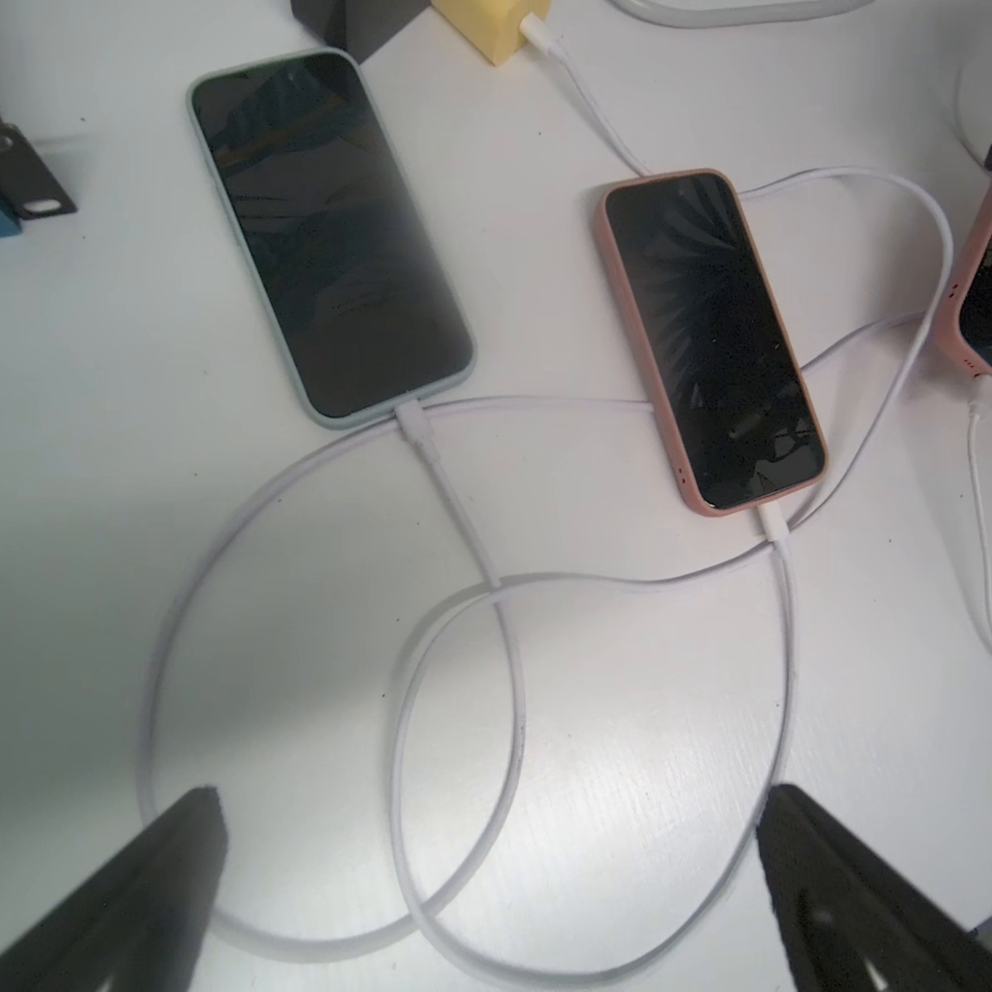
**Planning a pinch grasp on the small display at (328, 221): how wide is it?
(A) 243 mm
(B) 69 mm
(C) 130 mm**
(B)

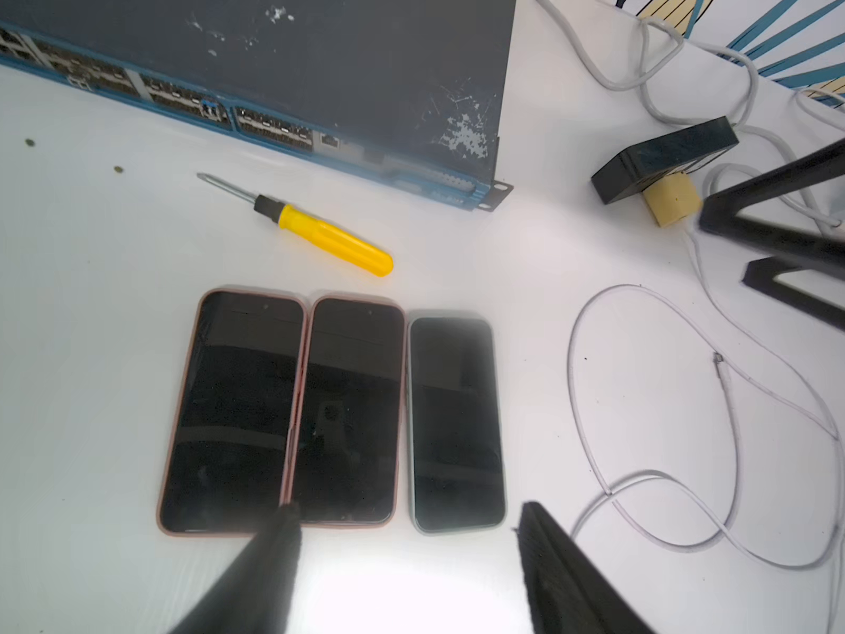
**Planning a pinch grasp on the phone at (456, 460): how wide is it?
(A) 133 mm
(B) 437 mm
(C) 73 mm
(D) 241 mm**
(C)

